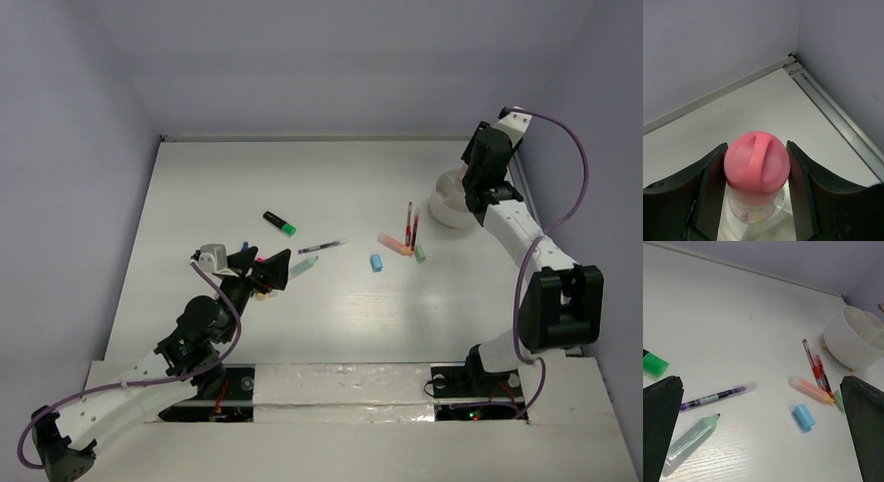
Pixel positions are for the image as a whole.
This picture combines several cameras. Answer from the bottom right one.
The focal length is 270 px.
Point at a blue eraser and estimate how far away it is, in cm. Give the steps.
Location: (803, 416)
Edges: (797, 405), (811, 429)
Apparent size = √((811 - 797)² + (429 - 405)²) = 28 px
Actual size ≈ 4.6 cm
Distance from the camera = focal length · actual size / apparent size = 270 · 4.6 / 28 = 44.4 cm
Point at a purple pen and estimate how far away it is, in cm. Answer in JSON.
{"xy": [716, 397], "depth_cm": 39.8}
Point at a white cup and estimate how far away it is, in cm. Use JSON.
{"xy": [846, 347], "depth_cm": 61.5}
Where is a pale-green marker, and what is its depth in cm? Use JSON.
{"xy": [690, 436], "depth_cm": 33.7}
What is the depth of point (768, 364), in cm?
52.2
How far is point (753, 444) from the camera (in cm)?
38.8
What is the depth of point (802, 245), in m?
0.777
